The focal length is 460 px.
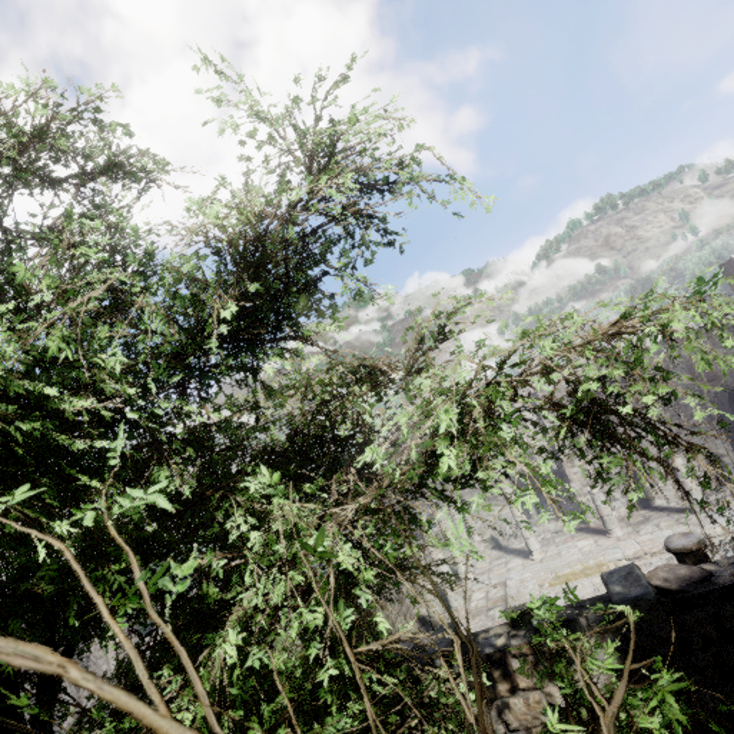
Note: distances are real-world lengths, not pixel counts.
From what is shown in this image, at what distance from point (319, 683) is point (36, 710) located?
2585mm

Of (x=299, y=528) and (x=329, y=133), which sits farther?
(x=329, y=133)

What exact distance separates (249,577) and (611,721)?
3.13 meters

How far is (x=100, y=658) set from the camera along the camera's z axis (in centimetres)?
3080

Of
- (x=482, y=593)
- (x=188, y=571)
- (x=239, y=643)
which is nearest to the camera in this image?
(x=188, y=571)

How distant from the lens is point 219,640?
296 cm

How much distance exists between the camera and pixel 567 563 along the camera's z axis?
1875cm

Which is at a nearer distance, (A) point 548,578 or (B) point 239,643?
(B) point 239,643

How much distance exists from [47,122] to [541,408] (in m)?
5.13

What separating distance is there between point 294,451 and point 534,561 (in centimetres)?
1873

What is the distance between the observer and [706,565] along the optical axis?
590cm

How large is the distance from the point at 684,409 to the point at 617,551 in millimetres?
8880

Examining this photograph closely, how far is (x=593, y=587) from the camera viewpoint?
17371 mm

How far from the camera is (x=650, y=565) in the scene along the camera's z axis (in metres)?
17.3

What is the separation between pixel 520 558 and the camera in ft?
73.9

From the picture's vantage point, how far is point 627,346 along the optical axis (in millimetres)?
3041

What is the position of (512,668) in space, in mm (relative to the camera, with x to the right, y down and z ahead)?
(1824, 3812, 5857)

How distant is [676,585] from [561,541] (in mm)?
18946

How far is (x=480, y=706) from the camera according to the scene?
3.83 feet

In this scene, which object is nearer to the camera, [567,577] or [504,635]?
[504,635]

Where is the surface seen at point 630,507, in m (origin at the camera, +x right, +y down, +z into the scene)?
(2.59, 1.39, 4.63)

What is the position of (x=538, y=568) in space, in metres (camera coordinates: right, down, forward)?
(7.04, 8.35, 19.23)

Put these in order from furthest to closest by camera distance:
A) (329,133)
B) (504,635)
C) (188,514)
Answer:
(504,635) → (188,514) → (329,133)
